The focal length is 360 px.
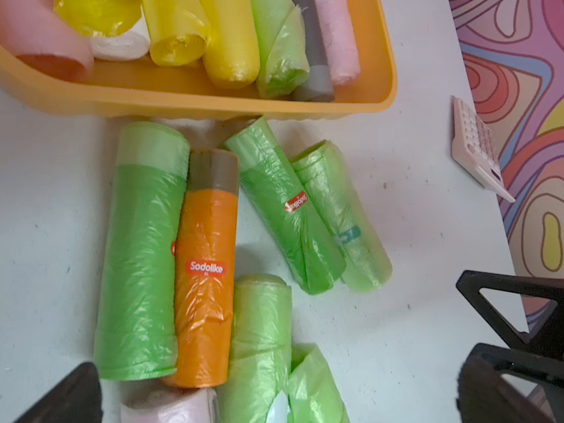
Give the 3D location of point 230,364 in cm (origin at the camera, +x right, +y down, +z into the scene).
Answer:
(-3.5, 9.5, 25.2)

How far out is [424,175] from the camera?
504 mm

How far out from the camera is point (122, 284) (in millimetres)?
216

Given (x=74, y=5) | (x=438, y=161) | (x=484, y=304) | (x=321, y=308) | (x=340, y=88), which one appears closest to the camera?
(x=74, y=5)

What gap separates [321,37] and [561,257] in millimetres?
571

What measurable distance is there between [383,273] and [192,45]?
0.249 m

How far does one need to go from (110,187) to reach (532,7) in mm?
743

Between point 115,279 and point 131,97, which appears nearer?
point 131,97

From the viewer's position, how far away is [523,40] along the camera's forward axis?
633 mm

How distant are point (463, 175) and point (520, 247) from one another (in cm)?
21.6

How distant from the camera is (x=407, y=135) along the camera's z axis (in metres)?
0.491

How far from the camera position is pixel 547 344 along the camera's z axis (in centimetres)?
26.7

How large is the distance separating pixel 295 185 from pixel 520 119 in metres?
0.567

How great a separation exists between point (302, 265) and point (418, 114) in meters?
0.329

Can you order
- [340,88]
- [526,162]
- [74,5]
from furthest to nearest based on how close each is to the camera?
[526,162] → [340,88] → [74,5]

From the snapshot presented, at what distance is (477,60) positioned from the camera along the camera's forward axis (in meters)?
0.697

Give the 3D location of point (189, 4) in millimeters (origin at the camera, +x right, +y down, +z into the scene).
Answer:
(-67, -141, 249)

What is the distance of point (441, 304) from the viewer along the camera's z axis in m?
0.476

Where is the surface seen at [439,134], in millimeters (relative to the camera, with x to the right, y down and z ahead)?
(241, -112, 550)

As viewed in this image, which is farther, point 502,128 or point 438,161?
point 502,128

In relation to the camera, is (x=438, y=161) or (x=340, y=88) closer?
(x=340, y=88)

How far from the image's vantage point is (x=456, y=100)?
1.927 feet

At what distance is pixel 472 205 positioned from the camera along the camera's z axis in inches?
22.66
